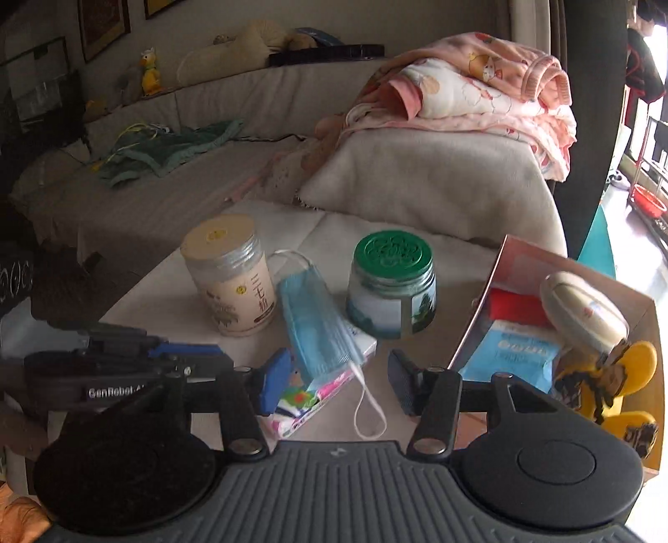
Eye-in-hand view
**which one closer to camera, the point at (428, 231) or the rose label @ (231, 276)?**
rose label @ (231, 276)

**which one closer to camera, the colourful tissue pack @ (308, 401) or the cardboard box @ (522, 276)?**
colourful tissue pack

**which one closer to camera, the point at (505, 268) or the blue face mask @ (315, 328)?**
blue face mask @ (315, 328)

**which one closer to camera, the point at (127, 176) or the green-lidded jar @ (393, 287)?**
green-lidded jar @ (393, 287)

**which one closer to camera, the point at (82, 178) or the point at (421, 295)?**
point at (421, 295)

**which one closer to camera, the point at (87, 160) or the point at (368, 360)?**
point at (368, 360)

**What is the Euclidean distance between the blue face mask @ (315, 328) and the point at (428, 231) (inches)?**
8.8

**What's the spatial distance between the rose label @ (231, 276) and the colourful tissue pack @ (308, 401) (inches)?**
4.7

